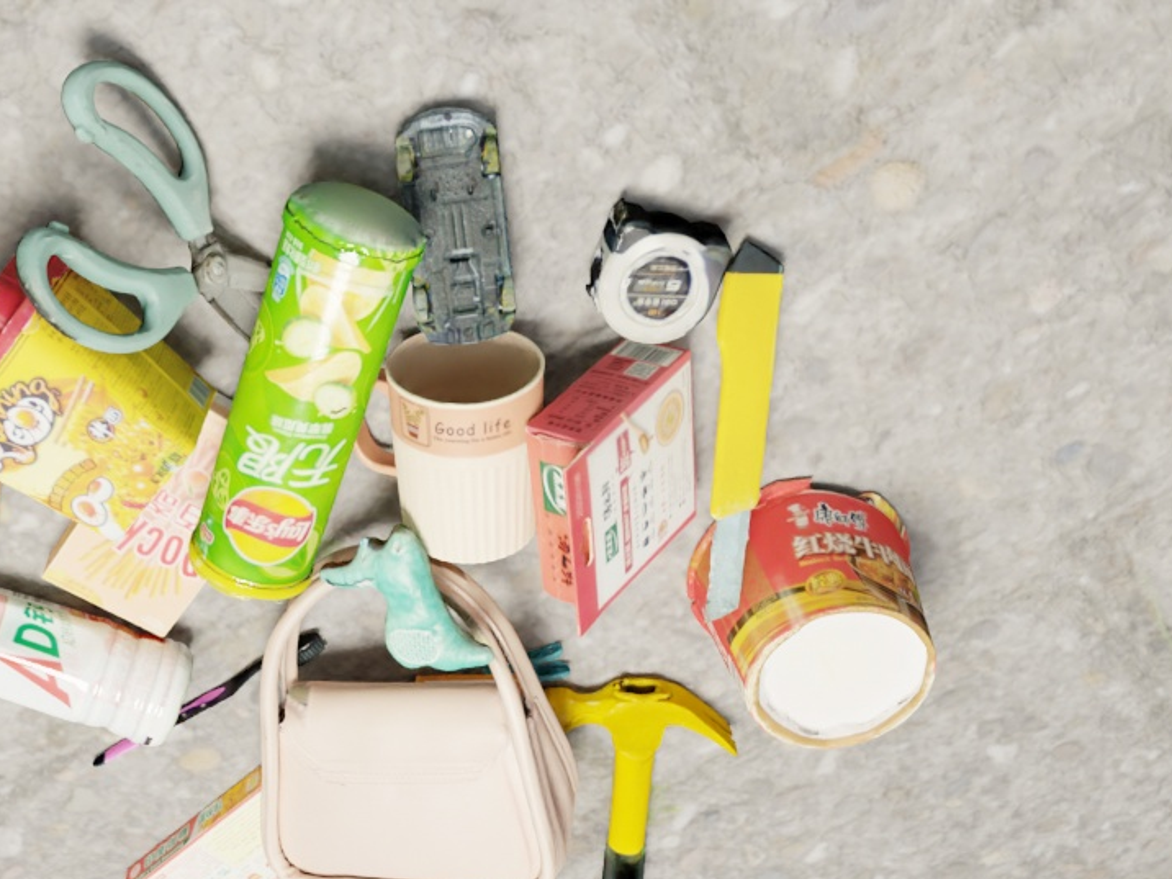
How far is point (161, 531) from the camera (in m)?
0.860
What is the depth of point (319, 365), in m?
0.739
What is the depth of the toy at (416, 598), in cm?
84.2
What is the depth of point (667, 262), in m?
0.772
